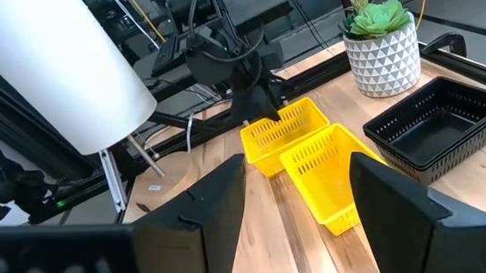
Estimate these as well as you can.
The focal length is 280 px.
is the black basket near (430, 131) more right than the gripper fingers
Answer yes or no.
Yes.
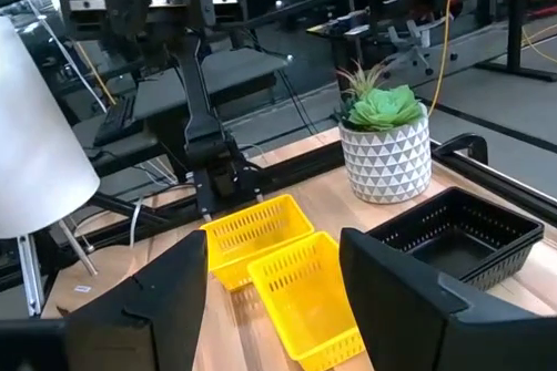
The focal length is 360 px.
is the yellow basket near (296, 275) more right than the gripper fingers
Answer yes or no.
Yes.
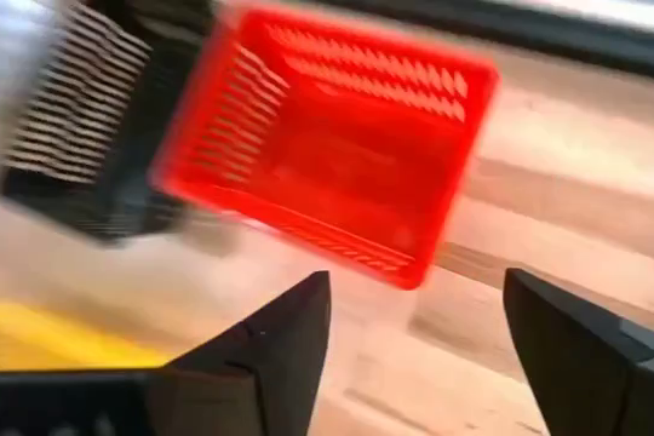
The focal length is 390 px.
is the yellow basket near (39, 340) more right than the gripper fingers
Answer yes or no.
No.
